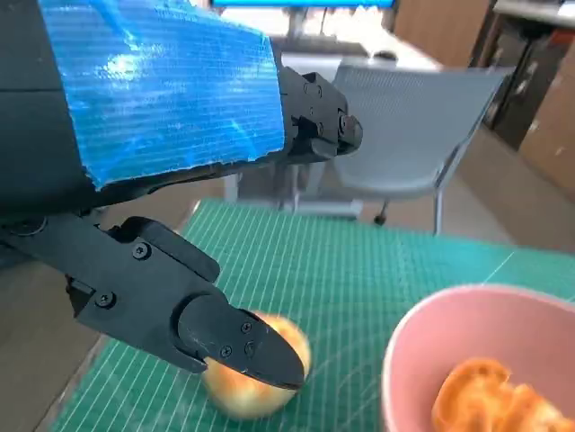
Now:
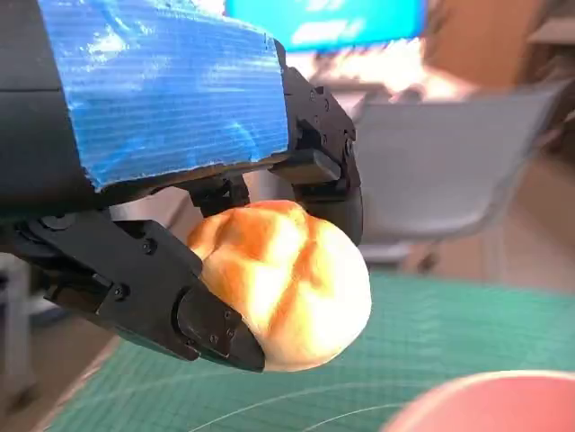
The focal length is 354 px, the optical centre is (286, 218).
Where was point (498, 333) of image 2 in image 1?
[455, 267]
